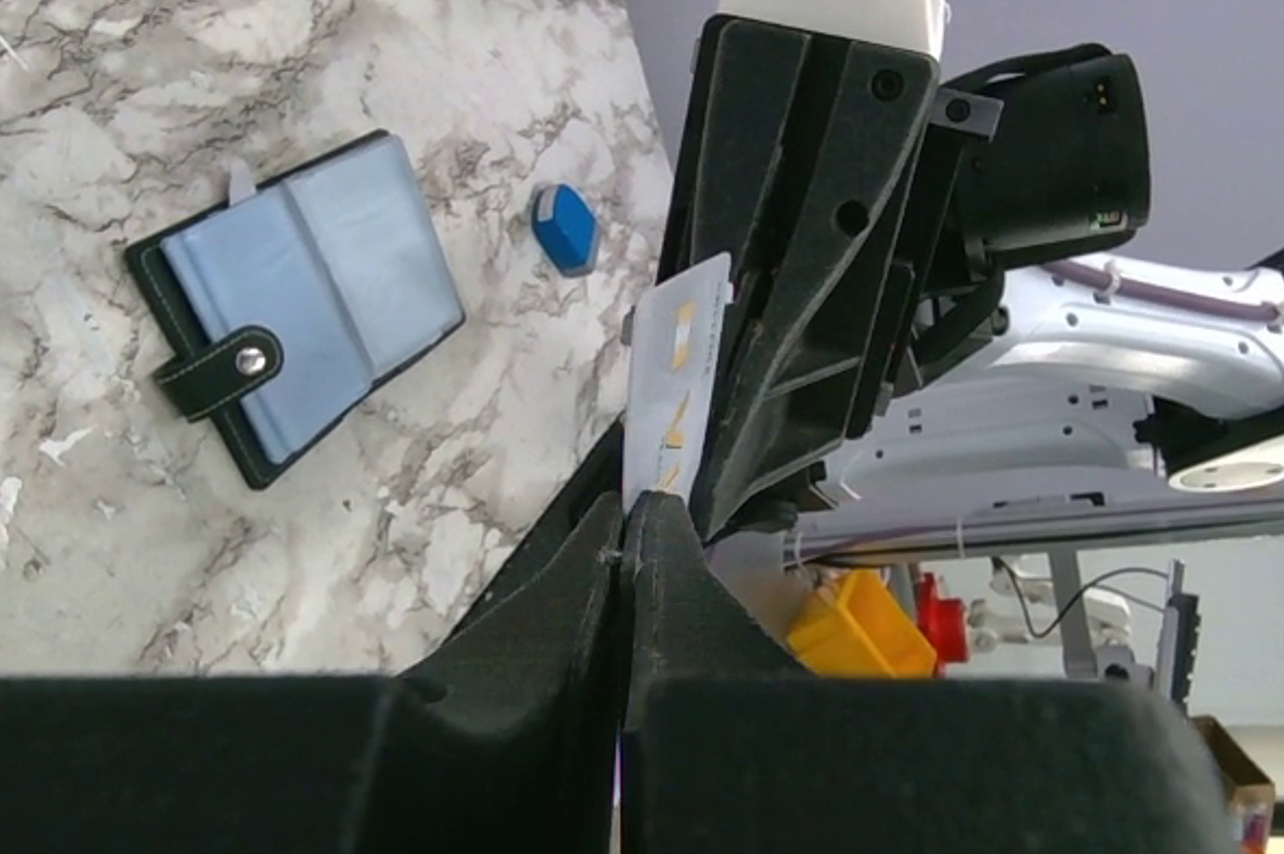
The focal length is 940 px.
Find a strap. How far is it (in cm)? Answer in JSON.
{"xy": [204, 382], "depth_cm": 33.0}
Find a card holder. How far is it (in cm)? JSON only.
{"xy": [293, 285], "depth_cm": 38.6}
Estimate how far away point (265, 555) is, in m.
0.369
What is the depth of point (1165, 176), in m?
0.760
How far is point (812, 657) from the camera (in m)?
0.948
